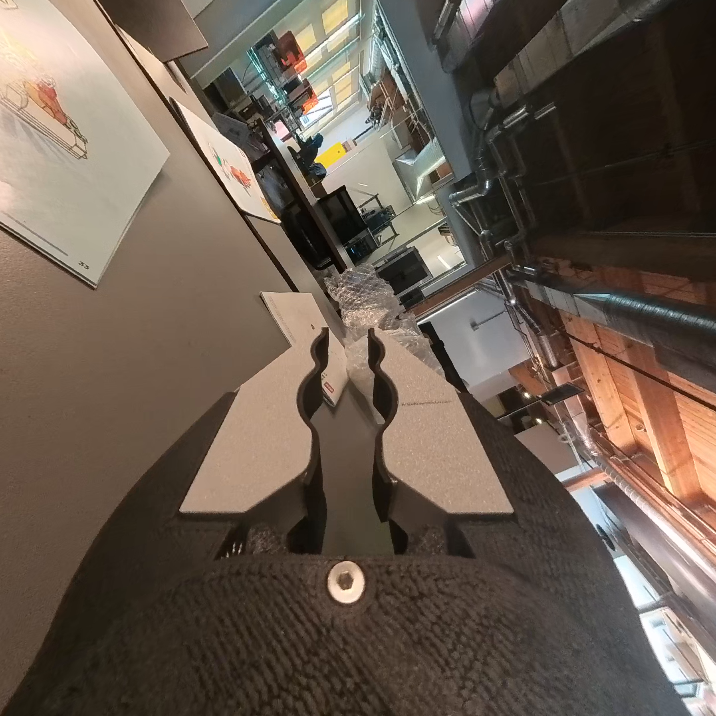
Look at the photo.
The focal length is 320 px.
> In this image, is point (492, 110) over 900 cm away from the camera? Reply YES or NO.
NO
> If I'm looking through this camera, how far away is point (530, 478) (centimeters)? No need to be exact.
Approximately 7 cm
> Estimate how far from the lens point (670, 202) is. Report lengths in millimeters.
Approximately 3050 mm
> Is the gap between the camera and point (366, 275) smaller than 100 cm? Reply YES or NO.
YES
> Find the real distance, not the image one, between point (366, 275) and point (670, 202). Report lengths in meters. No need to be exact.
Approximately 4.01 m
